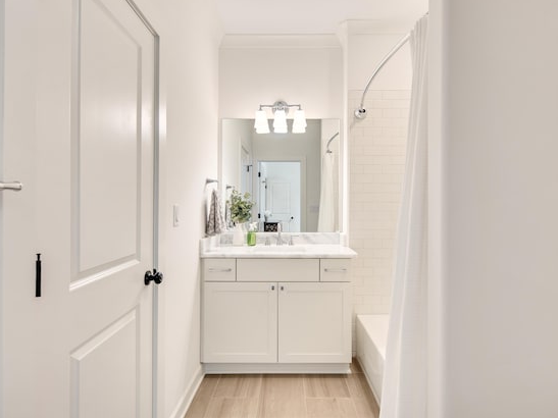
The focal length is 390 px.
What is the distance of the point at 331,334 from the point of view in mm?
2736

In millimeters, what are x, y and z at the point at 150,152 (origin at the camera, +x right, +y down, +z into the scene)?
(-540, -238, 1664)

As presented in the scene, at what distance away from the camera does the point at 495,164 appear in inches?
44.4

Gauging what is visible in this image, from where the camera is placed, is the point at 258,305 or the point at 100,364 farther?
the point at 258,305

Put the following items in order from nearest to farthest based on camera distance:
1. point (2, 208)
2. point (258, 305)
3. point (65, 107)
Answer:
1. point (2, 208)
2. point (65, 107)
3. point (258, 305)

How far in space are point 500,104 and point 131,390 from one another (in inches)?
63.2

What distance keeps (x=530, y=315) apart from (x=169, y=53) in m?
1.84

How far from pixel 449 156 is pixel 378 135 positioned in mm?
2115

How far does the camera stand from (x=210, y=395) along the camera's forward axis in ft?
8.21

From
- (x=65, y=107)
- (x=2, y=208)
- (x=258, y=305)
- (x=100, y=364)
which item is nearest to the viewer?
(x=2, y=208)

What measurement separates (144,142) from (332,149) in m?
2.09

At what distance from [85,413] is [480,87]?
151 centimetres

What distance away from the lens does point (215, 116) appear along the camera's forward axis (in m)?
3.28

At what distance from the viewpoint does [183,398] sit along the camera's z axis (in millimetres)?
2230

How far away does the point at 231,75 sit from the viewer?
3.41 metres

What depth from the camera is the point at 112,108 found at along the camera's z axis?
1.33 metres

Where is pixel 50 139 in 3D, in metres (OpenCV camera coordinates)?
(-0.57, -0.18, 1.00)

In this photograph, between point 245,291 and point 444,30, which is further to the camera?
point 245,291

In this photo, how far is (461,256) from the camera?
1123 millimetres

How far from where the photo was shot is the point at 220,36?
327 cm

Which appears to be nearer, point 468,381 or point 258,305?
point 468,381

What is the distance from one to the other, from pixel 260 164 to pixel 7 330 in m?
2.75

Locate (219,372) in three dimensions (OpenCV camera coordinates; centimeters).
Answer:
(-42, 117, 280)
